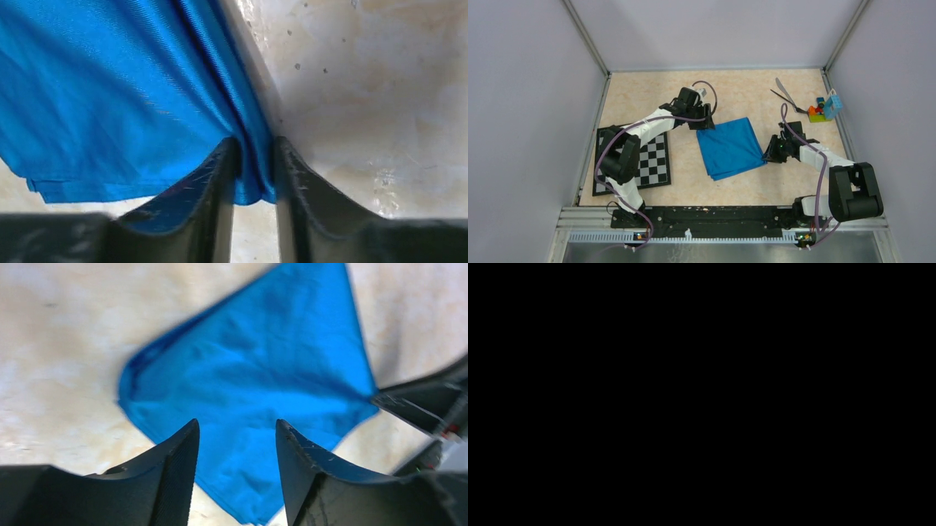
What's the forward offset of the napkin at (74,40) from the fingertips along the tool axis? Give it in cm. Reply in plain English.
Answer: 4.8 cm ahead.
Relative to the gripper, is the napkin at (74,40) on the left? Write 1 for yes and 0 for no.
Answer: 1
